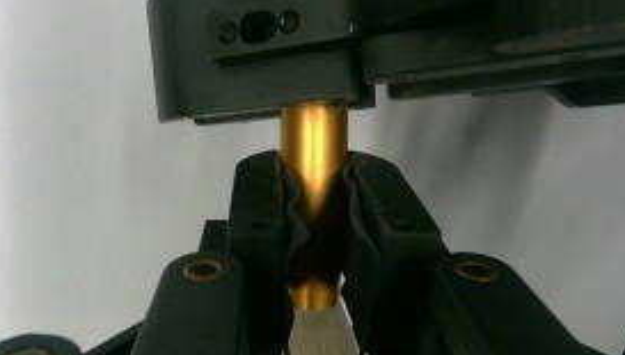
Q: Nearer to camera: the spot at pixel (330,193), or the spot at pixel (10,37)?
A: The spot at pixel (330,193).
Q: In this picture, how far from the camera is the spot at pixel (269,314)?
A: 8 centimetres.
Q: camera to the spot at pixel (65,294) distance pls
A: 18 centimetres.
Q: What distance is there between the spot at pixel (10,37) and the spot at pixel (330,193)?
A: 13 centimetres.
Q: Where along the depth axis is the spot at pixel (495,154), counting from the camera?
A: 17 centimetres.
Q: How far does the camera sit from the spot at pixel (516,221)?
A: 18 centimetres.
